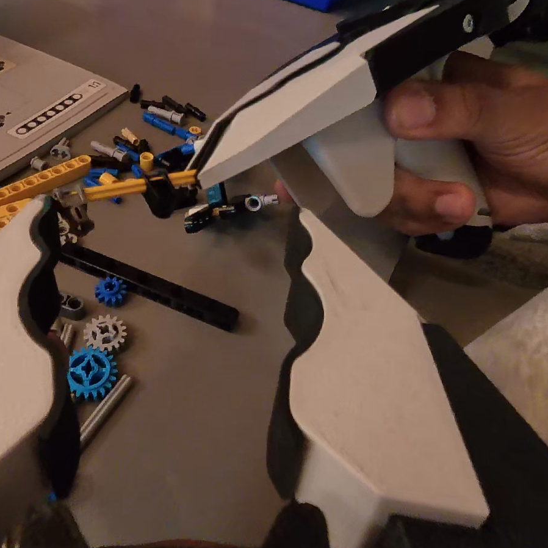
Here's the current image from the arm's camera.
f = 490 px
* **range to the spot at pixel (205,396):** 190 mm.
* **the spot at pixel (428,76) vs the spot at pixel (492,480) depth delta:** 125 mm.
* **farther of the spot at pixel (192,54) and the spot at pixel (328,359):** The spot at pixel (192,54).
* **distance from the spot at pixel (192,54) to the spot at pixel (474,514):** 361 mm.
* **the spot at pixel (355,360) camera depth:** 87 mm.
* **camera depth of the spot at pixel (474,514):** 68 mm.
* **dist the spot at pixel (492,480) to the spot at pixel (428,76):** 164 mm.
